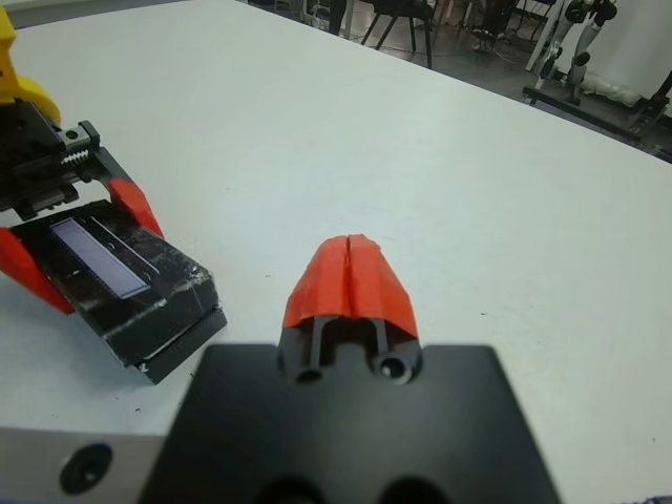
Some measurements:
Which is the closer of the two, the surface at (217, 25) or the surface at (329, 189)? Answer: The surface at (329, 189) is nearer the lens.
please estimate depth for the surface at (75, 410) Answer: It's 15.1 cm away.
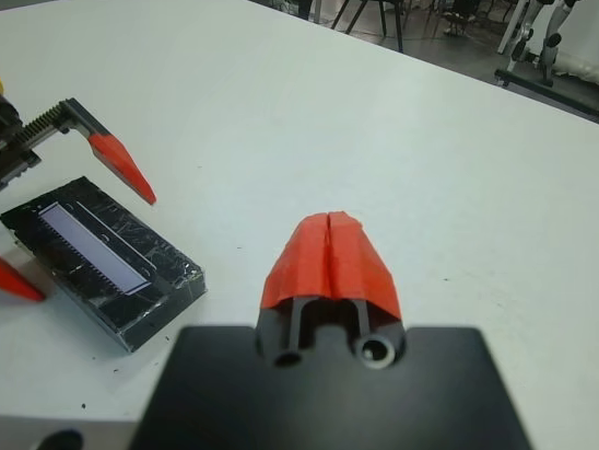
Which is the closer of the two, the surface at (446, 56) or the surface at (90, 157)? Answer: The surface at (90, 157) is nearer the lens.
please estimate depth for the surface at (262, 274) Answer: It's 21.6 cm away.
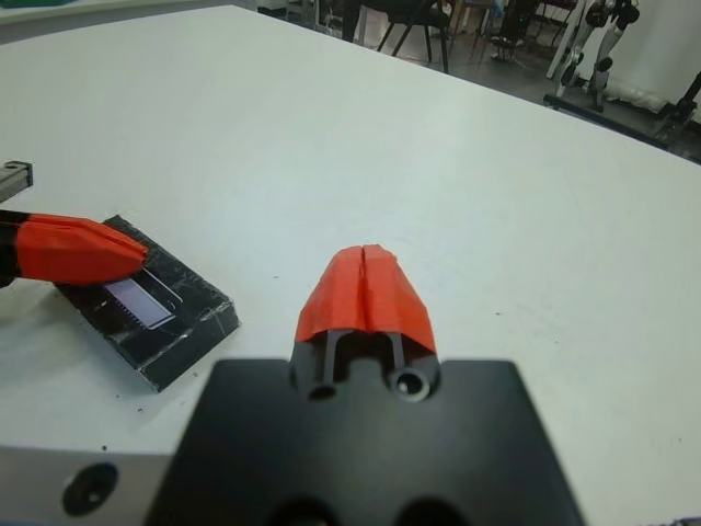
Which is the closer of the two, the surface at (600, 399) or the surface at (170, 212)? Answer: The surface at (600, 399) is nearer the lens.
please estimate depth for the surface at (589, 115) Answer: It's 195.5 cm away.
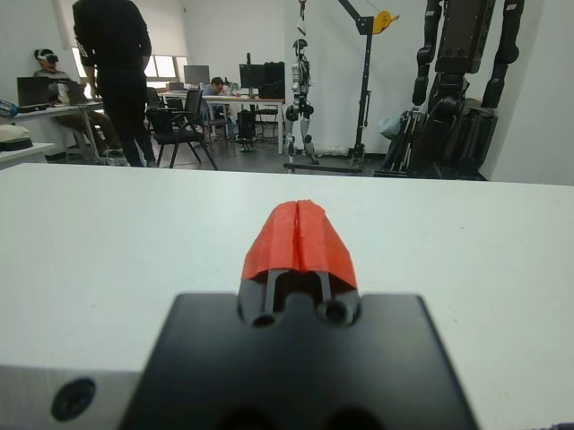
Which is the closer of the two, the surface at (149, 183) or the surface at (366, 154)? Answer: The surface at (149, 183) is nearer the lens.
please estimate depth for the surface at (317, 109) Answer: It's 278.3 cm away.
